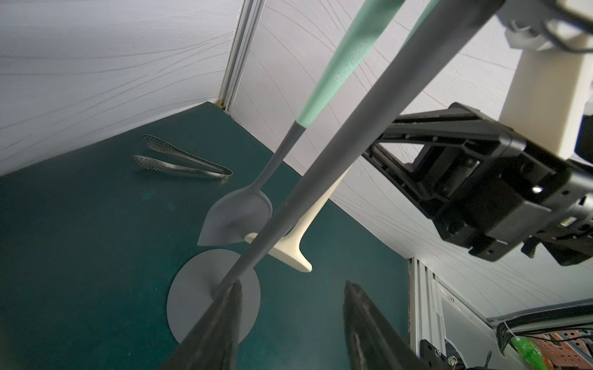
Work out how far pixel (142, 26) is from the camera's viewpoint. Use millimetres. 324 mm
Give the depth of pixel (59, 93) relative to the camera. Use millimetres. 287 mm
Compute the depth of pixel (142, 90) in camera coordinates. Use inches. 15.4 in
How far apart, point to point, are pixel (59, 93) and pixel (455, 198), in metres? 0.470 m
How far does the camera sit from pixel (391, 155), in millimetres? 139 mm
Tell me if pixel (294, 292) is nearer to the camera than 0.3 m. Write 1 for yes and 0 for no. 0
